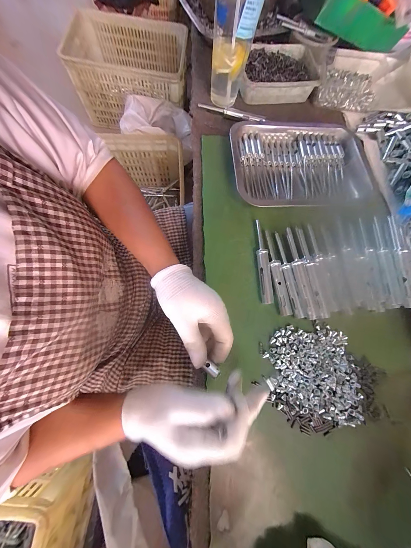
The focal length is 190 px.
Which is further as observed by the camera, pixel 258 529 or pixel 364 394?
pixel 364 394

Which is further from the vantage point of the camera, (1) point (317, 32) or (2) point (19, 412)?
(1) point (317, 32)

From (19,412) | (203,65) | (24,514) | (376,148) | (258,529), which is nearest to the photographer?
(19,412)

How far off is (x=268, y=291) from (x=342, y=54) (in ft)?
1.95

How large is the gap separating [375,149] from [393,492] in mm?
590

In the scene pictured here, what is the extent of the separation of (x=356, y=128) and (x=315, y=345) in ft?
1.60

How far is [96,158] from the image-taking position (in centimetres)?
27.5

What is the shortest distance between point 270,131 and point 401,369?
47.6cm

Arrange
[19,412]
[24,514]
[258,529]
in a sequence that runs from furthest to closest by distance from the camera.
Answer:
[24,514]
[258,529]
[19,412]

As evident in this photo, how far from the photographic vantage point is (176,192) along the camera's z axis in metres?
1.01

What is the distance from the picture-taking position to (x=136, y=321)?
0.38 m

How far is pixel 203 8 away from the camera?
0.47 meters

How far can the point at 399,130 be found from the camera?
41.7 cm

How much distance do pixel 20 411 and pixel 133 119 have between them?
3.410 ft

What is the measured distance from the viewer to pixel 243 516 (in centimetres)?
23.9

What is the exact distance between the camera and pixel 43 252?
0.612 ft

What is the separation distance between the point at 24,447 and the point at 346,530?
396 mm

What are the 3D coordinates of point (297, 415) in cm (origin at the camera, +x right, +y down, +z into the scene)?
(12.7, 19.6, 27.0)

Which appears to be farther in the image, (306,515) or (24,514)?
(24,514)

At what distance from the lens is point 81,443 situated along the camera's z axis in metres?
0.22

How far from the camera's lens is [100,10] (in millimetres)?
1016

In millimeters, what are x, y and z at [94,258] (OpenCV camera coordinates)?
(-138, -19, 242)

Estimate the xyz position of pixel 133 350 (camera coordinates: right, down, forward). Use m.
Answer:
(-0.144, 0.153, 0.389)
